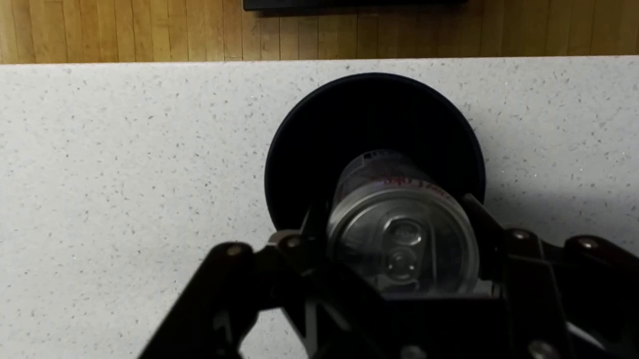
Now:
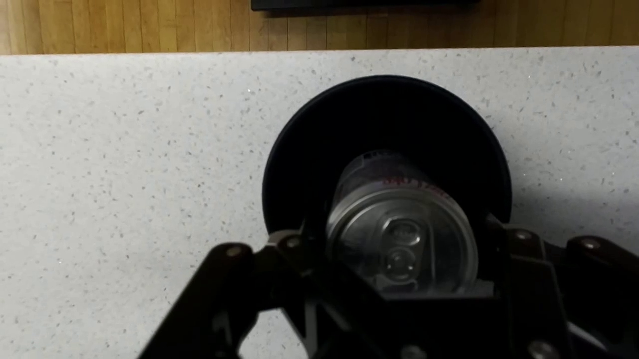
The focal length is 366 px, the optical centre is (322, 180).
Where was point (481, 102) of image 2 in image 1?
[464, 107]
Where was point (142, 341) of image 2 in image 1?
[153, 330]
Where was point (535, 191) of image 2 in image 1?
[513, 186]
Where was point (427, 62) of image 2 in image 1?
[415, 70]
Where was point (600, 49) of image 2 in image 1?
[569, 58]
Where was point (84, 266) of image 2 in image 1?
[97, 261]
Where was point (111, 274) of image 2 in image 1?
[124, 268]
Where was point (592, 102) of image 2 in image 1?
[562, 106]
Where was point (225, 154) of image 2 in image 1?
[230, 155]
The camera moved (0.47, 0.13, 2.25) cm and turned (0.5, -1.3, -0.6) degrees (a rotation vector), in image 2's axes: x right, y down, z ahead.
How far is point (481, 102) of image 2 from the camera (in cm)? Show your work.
Match in image 1: (464, 107)
Lens distortion: small
Corrected for the turn = (464, 107) rotated by (-0.5, 1.3, 0.6) degrees = (474, 111)
Shift in y = 111 − 102 = 9 px, too small to triangulate
Depth by eye ≈ 23.0 cm
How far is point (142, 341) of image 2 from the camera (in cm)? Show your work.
Match in image 1: (153, 330)
Lens distortion: small
Corrected for the turn = (153, 330) rotated by (-0.5, 1.3, 0.6) degrees = (161, 330)
Shift in x = 161 − 142 = 19 px
Pixels from centre = 161 − 322 = -161 px
Depth = (focal length × move right − pixels from centre × move ahead) / shift = (366 × 0.47 − (-161) × 2.25) / 19 = (172.02 − (-362.25)) / 19 = 534.27 / 19 = 28.1 cm
